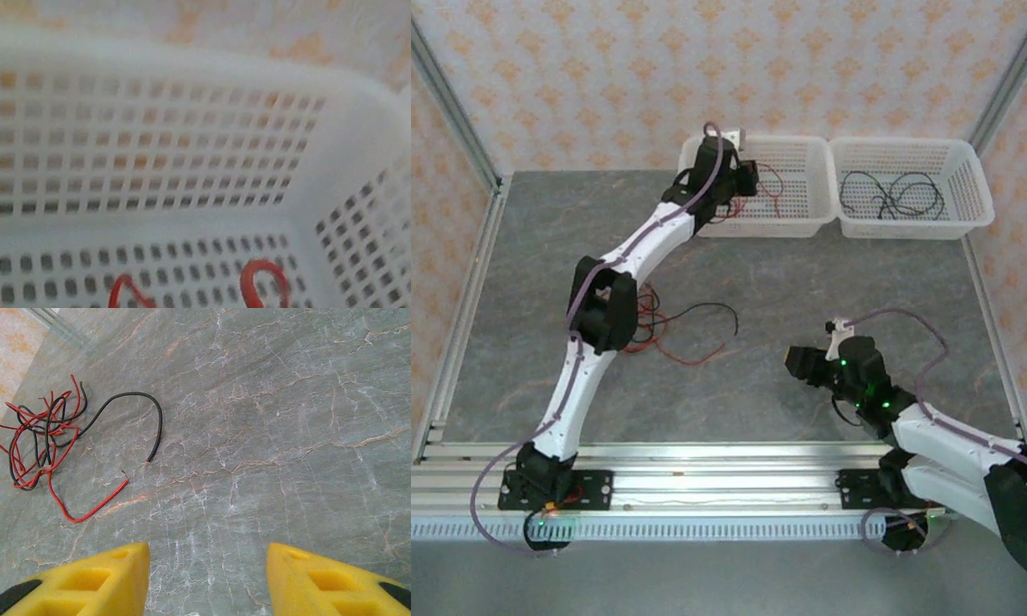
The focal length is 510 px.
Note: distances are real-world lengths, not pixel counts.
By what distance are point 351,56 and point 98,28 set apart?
0.143 meters

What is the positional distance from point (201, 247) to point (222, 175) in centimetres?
4.4

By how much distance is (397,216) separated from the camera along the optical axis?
0.273m

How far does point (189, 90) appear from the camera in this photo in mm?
257

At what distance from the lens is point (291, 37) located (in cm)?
27.2

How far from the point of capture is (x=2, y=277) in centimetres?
25.3

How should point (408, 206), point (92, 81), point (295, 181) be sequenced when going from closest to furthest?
point (92, 81) → point (408, 206) → point (295, 181)

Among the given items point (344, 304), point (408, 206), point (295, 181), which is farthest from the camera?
point (295, 181)

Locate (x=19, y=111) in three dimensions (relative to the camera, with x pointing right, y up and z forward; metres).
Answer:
(-0.080, 0.018, 0.237)

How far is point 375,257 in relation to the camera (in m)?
0.281

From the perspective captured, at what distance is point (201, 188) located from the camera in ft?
0.994

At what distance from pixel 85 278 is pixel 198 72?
118mm

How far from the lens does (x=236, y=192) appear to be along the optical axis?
1.031 ft

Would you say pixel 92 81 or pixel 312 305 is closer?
pixel 92 81

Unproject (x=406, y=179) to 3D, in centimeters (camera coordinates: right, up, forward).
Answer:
(11.1, -1.4, 27.2)

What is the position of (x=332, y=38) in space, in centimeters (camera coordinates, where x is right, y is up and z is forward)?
(6.9, 6.3, 28.1)

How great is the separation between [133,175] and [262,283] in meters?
0.098

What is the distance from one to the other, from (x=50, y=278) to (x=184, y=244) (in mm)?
76

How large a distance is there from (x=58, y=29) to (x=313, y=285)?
200mm

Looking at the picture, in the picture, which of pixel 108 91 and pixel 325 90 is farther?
pixel 325 90

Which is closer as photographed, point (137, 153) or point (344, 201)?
point (137, 153)

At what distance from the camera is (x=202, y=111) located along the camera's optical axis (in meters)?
0.268

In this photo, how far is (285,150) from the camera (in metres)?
0.305
